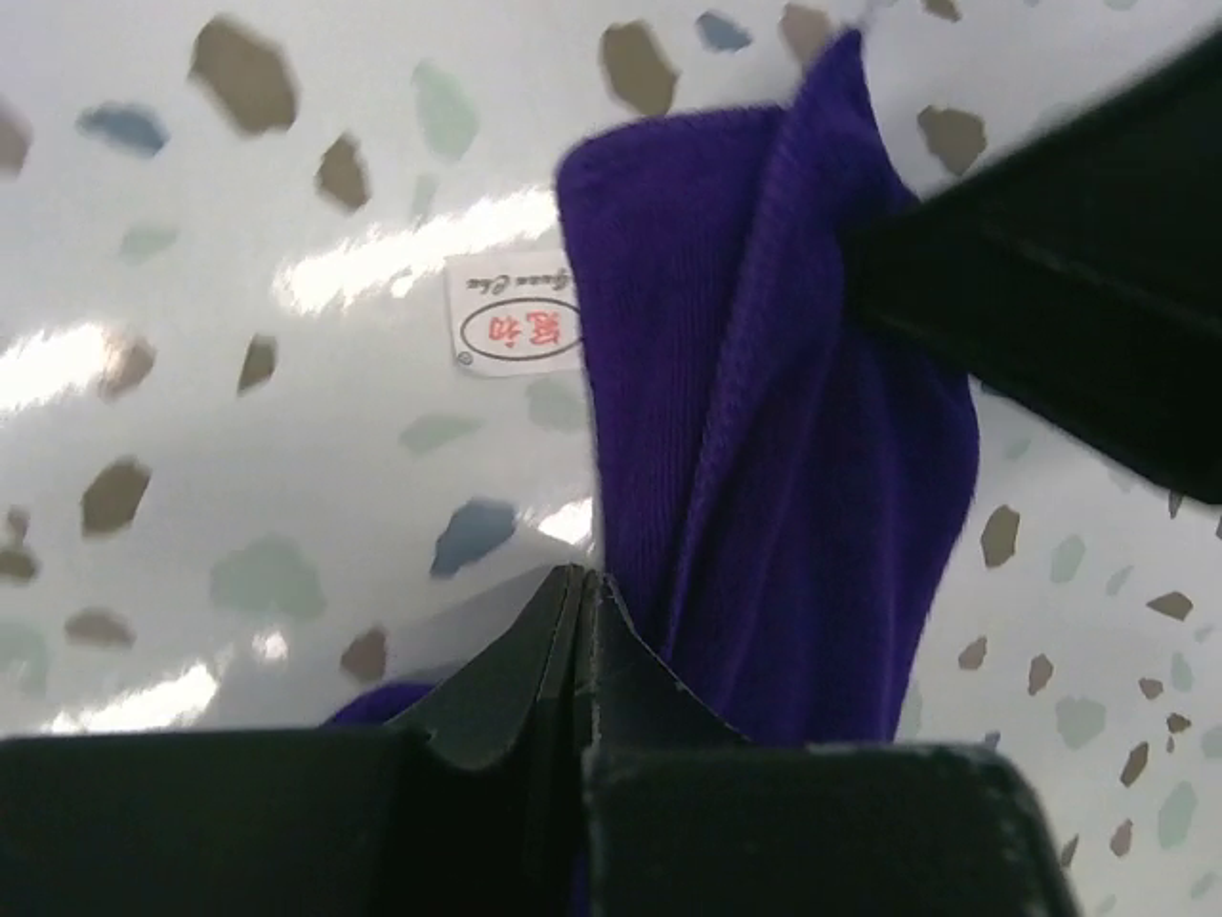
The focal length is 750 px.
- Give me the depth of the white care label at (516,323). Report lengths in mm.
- 142mm
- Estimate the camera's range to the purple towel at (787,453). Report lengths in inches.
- 6.1in
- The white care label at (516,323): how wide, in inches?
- 1.0in
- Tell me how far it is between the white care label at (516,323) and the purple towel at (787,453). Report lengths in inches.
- 2.4in
